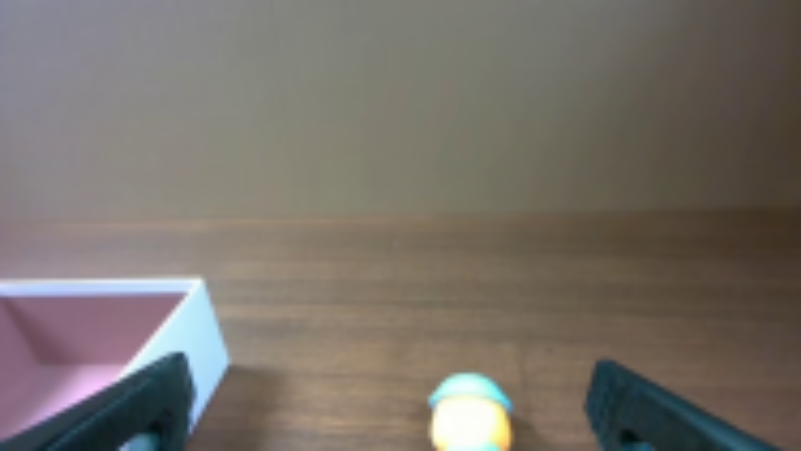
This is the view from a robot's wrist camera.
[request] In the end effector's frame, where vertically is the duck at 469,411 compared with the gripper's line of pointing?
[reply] down: 145 millimeters
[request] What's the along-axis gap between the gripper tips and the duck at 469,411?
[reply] 114 millimeters
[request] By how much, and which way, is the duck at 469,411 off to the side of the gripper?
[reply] right: 46 millimeters
